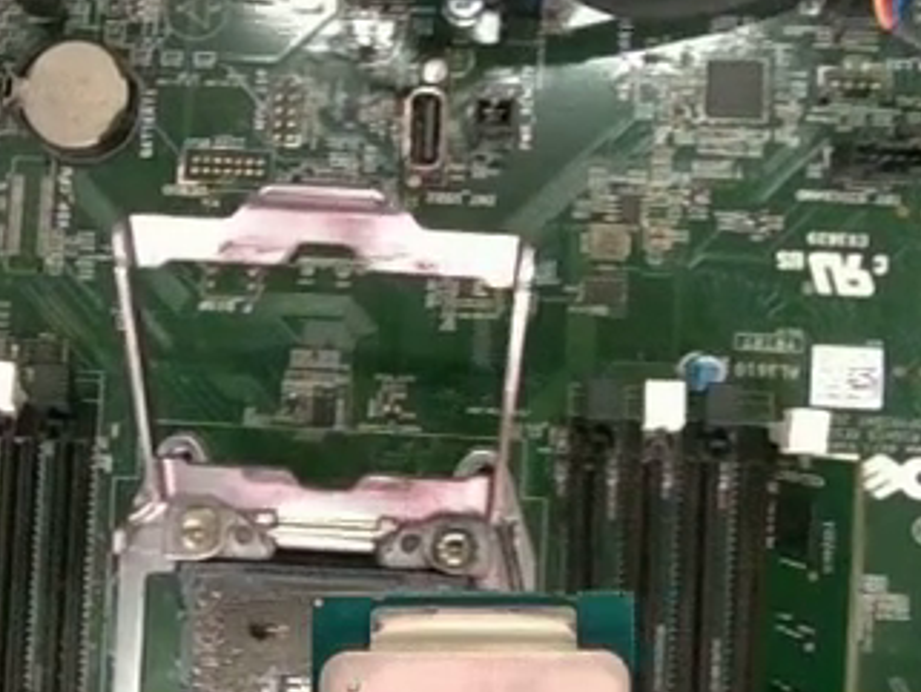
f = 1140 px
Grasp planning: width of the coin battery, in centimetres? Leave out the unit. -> 2.4
